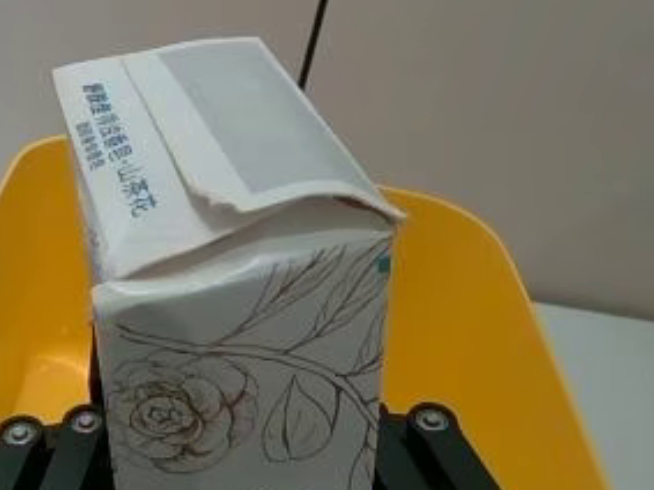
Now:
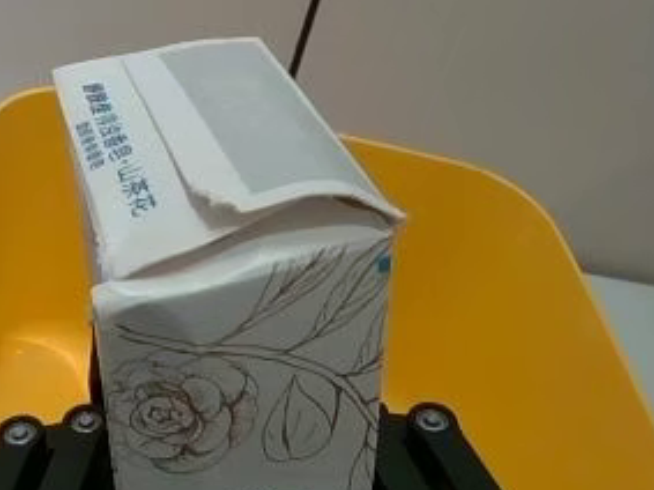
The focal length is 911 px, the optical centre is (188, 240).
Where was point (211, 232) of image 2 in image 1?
moved
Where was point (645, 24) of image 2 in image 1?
[613, 77]
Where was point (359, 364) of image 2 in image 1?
on the gripper
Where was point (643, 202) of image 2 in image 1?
[628, 241]
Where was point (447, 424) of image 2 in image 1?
on the gripper
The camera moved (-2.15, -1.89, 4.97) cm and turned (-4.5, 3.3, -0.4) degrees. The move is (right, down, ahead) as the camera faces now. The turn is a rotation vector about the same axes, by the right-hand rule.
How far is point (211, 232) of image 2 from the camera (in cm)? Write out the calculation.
Same point in image 1: it moved, so can't triangulate
Depth ~ 10.9 cm
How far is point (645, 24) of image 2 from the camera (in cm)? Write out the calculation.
Same point in image 1: (613, 77)
Lens distortion: small
Without the rotation = (613, 77) rotated by (4.5, -3.3, 0.4) degrees = (559, 10)
Disparity in x = 559 - 645 = -86 px
Pixels from centre = 559 - 188 = 371 px
Depth = (focal length * move right - pixels from centre * move ahead) / disparity = (911 * (-2.15) - 371 * 4.97) / (-86) = (-1958.65 - 1843.87) / (-86) = -3802.52 / (-86) = 44.2 cm
